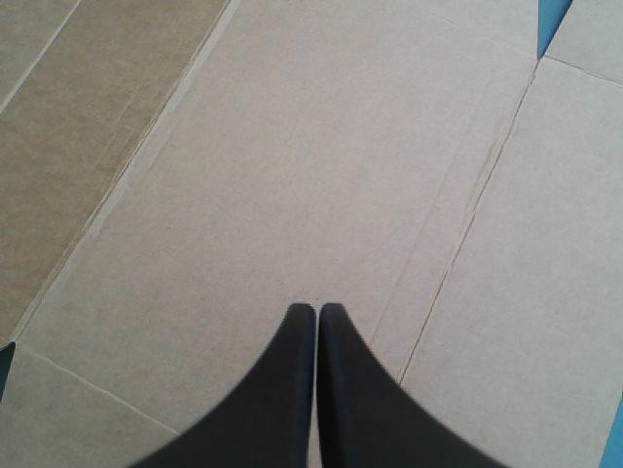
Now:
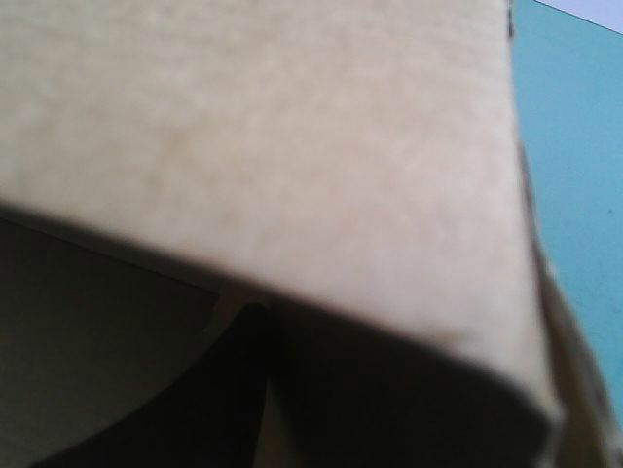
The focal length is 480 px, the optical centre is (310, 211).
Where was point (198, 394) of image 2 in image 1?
on the gripper
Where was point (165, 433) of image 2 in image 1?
on the gripper
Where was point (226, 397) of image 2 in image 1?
on the gripper
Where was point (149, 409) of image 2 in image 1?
on the gripper
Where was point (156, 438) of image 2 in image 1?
on the gripper
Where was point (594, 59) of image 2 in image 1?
out of view
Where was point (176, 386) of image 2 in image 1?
on the gripper
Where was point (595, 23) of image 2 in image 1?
out of view
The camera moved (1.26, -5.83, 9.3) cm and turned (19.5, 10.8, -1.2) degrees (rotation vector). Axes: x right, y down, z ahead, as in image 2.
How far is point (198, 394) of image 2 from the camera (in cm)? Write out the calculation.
In image 1: it moves with the camera, so can't triangulate
Estimated depth ≈ 7.8 cm
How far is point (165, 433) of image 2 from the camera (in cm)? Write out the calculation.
In image 1: it moves with the camera, so can't triangulate
Estimated depth ≈ 6.6 cm
